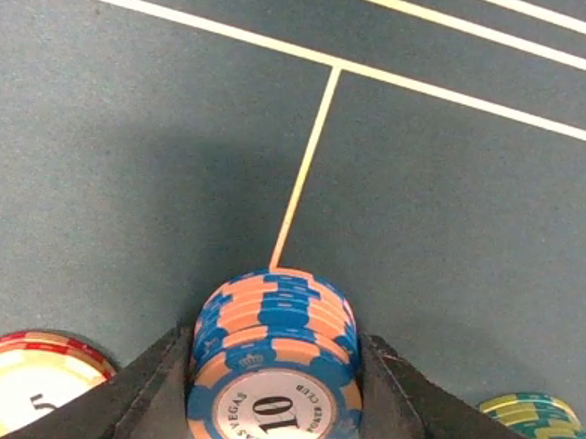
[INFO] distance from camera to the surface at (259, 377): 124 mm.
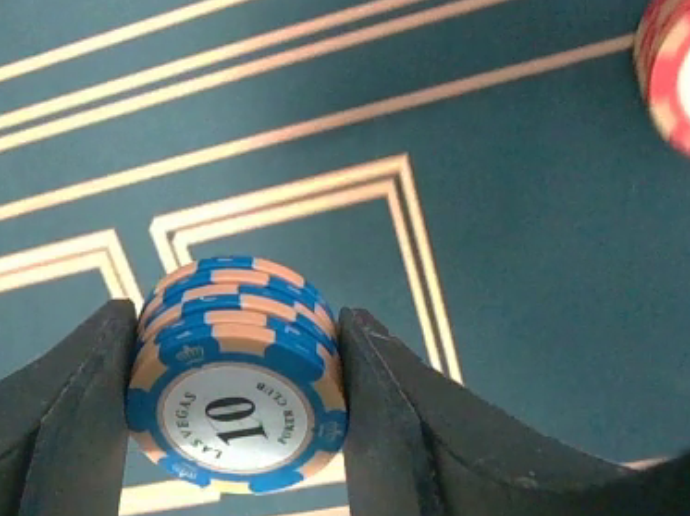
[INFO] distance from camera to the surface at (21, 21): 189 mm.
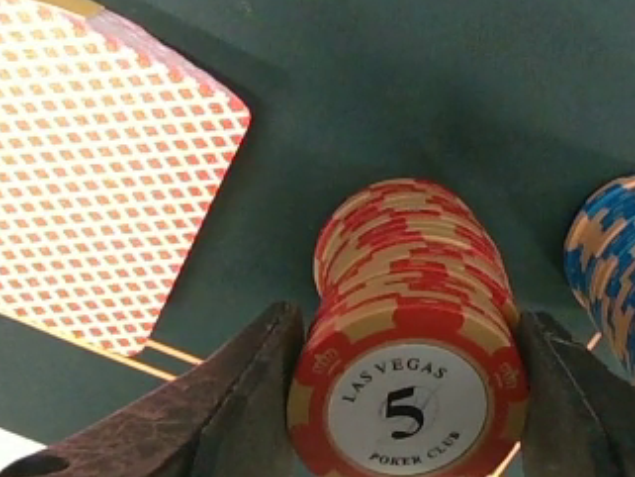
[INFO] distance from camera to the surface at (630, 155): 176 mm.
